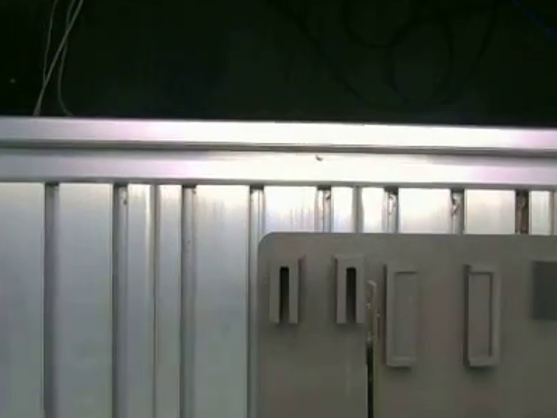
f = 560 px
depth of the point at (41,37): 1232 mm
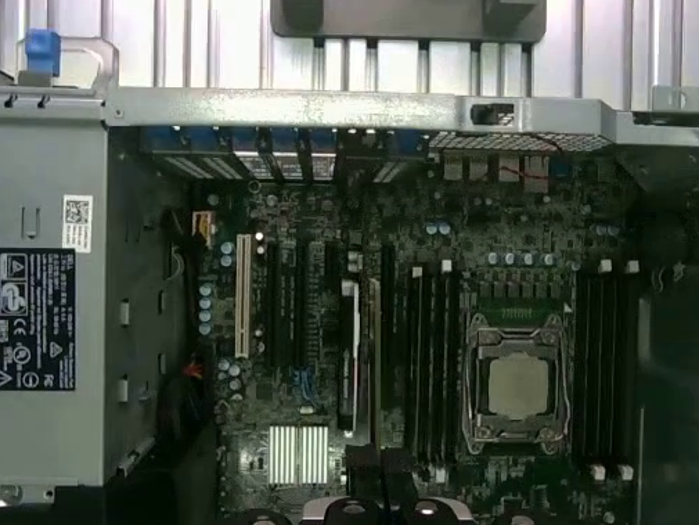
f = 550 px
depth of the processor at (514,385): 395 mm
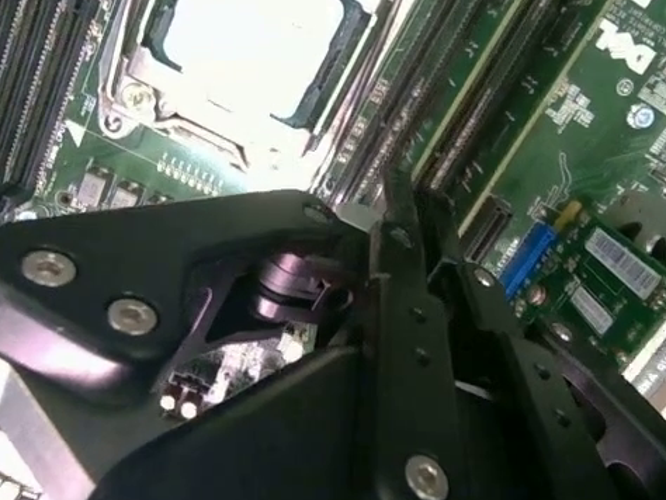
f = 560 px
depth of the square silver processor at (253,14): 159 mm
